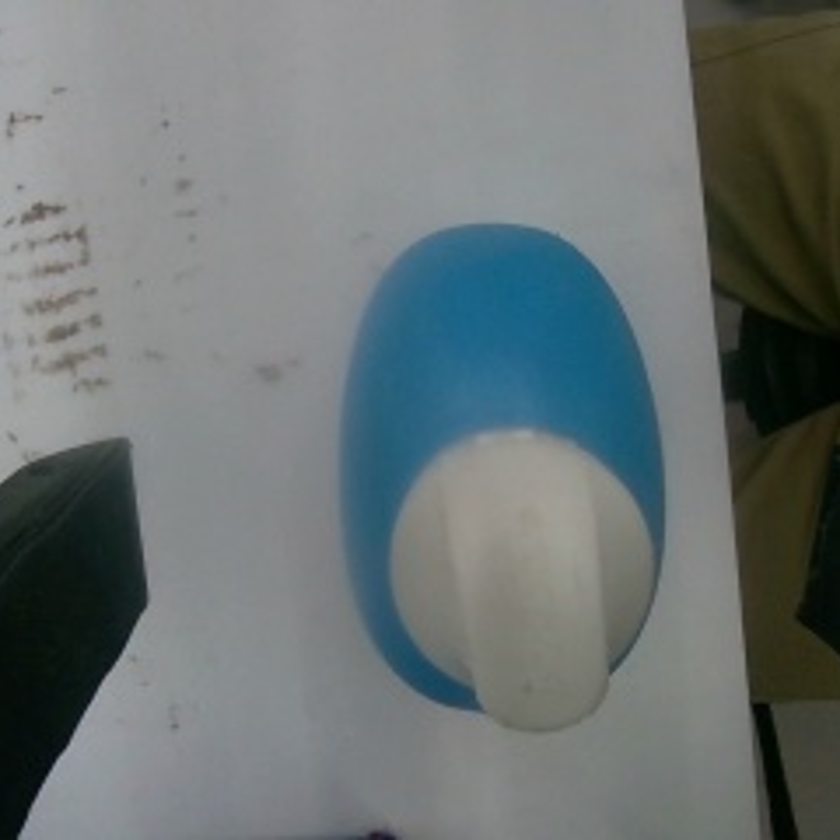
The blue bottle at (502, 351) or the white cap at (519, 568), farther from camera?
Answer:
the blue bottle
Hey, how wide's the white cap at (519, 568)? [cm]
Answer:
approx. 3.3 cm
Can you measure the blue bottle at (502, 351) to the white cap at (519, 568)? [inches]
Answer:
approx. 1.4 in
